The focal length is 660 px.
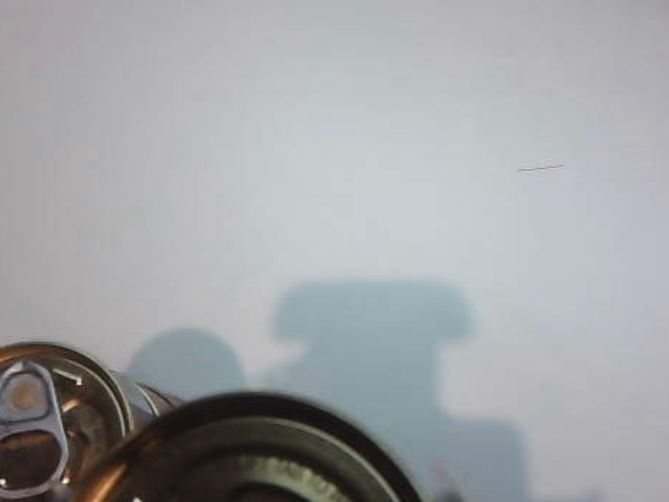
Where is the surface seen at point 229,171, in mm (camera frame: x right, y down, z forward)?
(-54, -41, 337)

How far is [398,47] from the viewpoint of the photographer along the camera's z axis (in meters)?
0.355

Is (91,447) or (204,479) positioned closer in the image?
(204,479)

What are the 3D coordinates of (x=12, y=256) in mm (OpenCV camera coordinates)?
(-162, 3, 328)

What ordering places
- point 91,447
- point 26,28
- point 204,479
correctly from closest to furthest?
point 204,479 < point 91,447 < point 26,28

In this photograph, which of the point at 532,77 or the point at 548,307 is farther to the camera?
the point at 532,77

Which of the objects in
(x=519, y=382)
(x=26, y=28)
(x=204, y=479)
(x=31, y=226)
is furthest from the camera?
(x=26, y=28)

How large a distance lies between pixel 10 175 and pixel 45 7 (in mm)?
105

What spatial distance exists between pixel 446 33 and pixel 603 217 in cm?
12.7

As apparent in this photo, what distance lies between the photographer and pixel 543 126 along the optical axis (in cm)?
33.6

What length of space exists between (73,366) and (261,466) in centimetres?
9.8

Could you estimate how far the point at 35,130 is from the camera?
13.76 inches

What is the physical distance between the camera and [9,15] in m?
0.374

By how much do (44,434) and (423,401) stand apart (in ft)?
0.583

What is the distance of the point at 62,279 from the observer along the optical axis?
1.058 feet

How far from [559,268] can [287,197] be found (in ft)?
0.444

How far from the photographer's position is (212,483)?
0.287 ft

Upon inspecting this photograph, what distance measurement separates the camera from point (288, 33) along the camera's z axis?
361 mm

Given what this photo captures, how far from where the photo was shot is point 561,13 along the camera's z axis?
0.356m

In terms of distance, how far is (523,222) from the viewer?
0.321 m

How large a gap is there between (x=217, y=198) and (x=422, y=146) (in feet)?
0.352

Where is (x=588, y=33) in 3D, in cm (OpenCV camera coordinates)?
(13.3, -11.4, 35.1)

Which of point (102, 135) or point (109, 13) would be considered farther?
point (109, 13)
